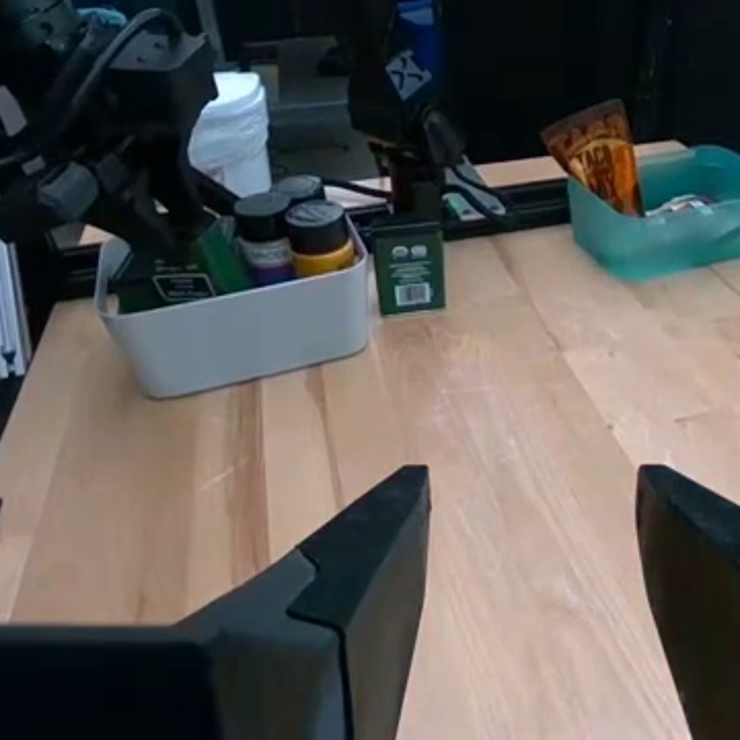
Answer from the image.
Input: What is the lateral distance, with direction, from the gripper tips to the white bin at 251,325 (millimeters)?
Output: left 173 mm
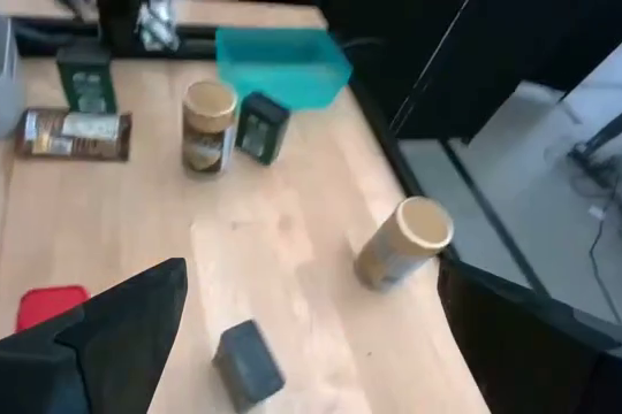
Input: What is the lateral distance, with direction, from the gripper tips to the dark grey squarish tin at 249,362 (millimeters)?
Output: left 33 mm
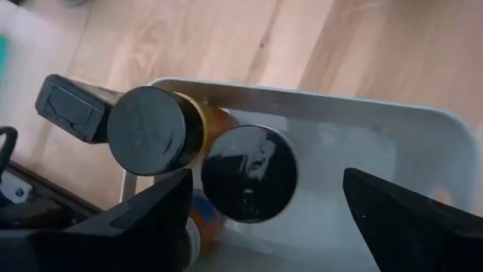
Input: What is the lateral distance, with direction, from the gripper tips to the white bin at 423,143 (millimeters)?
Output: right 134 mm
